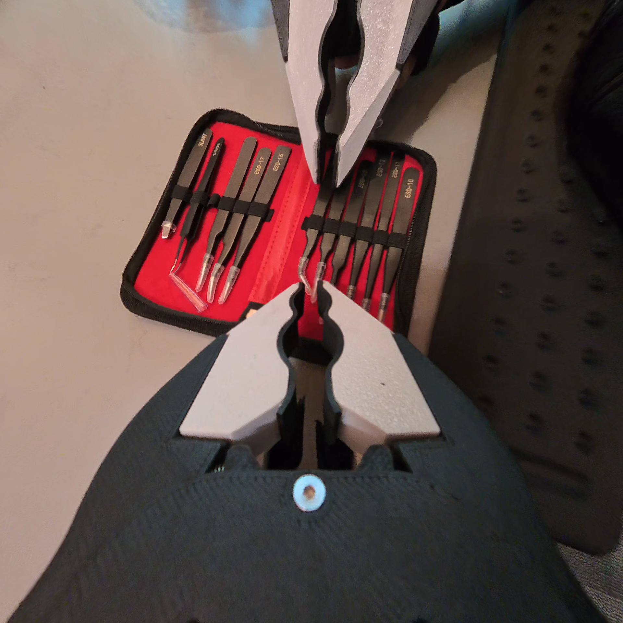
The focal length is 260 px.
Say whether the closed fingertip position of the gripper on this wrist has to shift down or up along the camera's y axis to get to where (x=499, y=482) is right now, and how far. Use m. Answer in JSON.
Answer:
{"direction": "down", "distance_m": 0.051}

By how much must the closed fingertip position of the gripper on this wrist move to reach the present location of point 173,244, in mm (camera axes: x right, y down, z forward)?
(-95, -31, 29)

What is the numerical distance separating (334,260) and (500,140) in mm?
140

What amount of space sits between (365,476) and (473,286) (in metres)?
0.14

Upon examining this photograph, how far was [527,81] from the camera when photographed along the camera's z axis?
184mm

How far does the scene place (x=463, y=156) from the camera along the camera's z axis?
19.6 centimetres

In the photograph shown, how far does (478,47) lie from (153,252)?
0.31m

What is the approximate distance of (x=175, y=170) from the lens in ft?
0.62

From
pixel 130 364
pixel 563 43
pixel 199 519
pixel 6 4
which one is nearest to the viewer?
pixel 199 519

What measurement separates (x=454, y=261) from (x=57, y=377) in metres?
0.26

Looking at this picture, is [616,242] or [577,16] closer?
[616,242]

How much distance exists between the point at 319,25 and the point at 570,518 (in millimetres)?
270

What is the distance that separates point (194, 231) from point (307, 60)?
0.12 meters

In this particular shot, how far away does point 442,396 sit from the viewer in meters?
0.07

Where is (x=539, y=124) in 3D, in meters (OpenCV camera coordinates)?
(0.152, -0.124, 0.174)

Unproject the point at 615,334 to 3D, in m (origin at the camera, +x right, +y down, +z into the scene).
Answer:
(0.161, 0.012, 0.138)

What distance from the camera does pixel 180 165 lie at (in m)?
0.19

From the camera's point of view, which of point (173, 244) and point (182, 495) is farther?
point (173, 244)

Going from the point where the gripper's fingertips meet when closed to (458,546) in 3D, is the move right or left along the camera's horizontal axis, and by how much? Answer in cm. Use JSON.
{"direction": "right", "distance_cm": 2.4}

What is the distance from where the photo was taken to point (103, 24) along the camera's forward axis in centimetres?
25.2

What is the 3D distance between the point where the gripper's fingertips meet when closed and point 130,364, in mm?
126

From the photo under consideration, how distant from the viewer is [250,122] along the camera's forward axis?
0.651 ft

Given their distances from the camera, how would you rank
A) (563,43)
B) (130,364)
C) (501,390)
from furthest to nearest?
(563,43) > (130,364) > (501,390)

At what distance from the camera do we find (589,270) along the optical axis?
148mm

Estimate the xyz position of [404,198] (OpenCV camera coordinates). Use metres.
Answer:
(0.064, -0.078, 0.180)

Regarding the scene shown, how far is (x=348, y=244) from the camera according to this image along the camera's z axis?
0.560 feet
